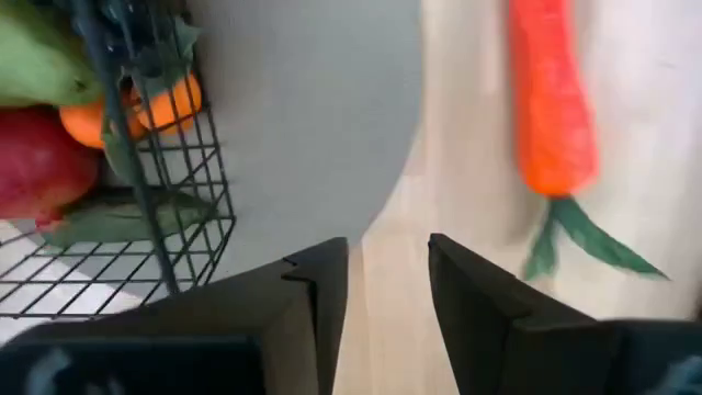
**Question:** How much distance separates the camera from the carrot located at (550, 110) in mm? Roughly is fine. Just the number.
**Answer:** 168

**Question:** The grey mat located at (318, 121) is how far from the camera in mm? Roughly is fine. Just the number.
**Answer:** 191

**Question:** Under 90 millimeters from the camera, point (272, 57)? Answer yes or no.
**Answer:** No

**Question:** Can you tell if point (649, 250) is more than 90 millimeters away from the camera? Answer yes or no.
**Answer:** Yes

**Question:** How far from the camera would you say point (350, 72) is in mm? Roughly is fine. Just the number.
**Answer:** 181

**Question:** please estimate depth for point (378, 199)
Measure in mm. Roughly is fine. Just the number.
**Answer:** 199

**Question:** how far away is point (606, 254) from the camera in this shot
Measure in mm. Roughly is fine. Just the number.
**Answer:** 189

